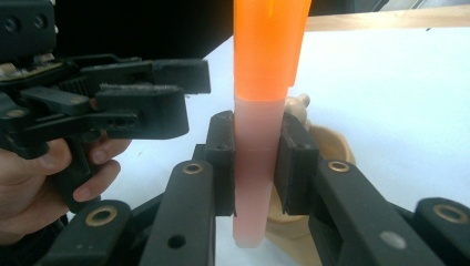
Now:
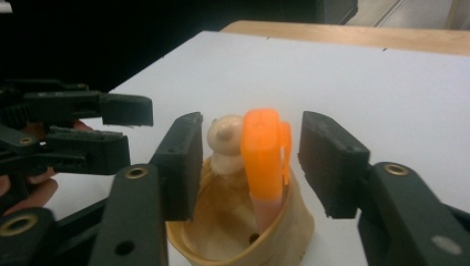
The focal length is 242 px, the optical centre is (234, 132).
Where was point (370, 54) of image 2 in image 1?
[412, 36]
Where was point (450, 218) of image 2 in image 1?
on the gripper
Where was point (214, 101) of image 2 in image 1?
hidden
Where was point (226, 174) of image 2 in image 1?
hidden
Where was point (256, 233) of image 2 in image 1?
hidden
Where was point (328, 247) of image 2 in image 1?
hidden
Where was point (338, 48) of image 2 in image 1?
[376, 33]
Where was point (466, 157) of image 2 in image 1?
out of view
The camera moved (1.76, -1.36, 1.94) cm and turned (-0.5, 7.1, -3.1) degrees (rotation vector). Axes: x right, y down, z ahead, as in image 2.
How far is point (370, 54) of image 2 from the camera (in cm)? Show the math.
In image 1: (412, 36)
Lens distortion: small
With the camera's turn undone = (412, 36) rotated by (0.5, -7.1, 3.1) degrees = (374, 49)
Disparity in y = 49 − 54 = -5 px, too small to triangulate
Depth by eye ≈ 32.1 cm
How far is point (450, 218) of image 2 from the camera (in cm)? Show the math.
In image 1: it moves with the camera, so can't triangulate
Depth by eye ≈ 5.5 cm
